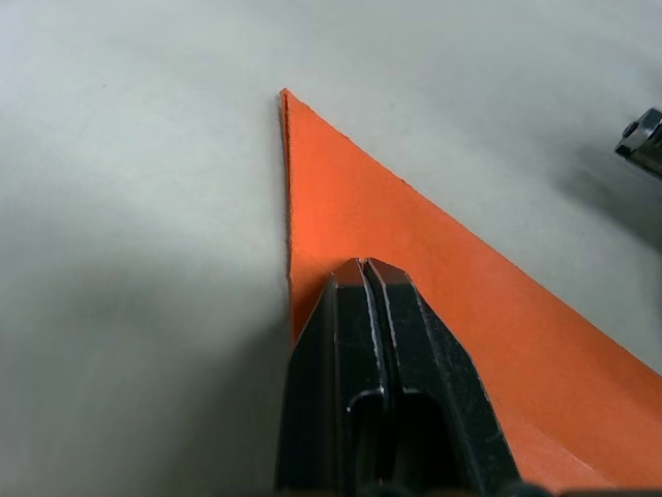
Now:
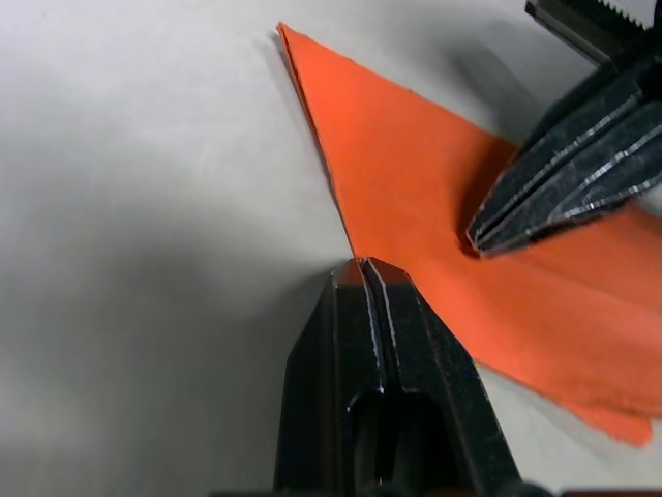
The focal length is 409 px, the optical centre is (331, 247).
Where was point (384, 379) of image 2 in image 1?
on the gripper
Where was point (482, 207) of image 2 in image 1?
moved
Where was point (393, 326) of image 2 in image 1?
on the gripper
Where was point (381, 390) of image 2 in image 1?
on the gripper
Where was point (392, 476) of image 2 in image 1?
on the gripper
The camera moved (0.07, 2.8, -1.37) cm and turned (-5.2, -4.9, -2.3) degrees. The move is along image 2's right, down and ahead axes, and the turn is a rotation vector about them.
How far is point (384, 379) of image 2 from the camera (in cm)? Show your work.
Match in image 1: it moves with the camera, so can't triangulate
Estimated depth ~ 5.9 cm
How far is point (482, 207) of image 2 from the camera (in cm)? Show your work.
Match in image 1: it moved, so can't triangulate
Estimated depth ~ 10.2 cm
